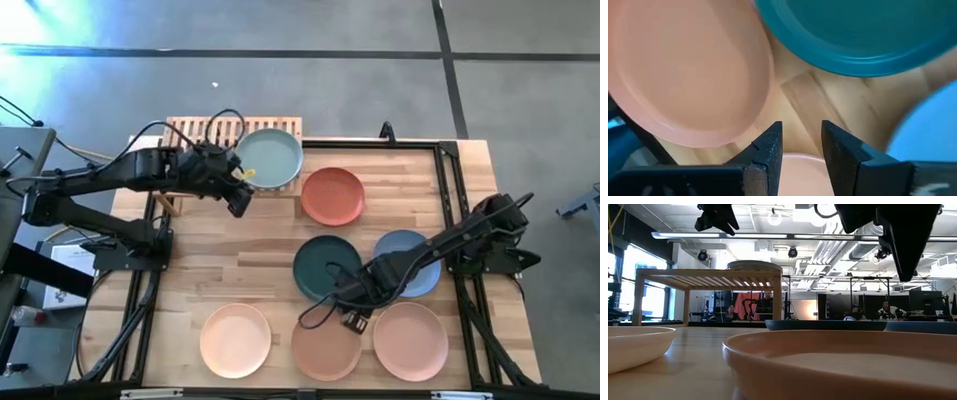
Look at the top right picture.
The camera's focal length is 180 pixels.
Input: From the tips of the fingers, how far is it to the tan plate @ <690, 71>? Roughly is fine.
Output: Approx. 0.16 meters.
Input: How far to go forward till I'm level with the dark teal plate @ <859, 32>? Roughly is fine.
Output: Approx. 0.07 meters.
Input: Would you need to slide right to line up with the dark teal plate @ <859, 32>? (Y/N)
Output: Y.
